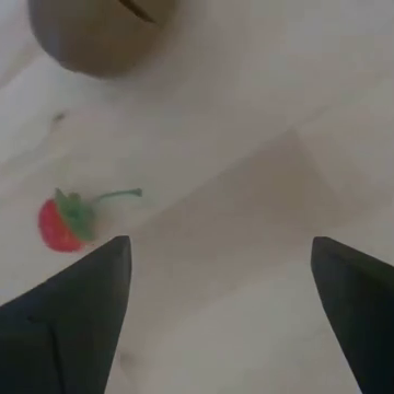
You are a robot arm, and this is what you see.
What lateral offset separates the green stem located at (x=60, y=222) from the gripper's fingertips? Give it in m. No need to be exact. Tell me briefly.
0.06 m left to line up with the green stem located at (x=60, y=222).

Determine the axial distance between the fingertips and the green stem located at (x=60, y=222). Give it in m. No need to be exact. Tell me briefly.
It's 0.05 m.

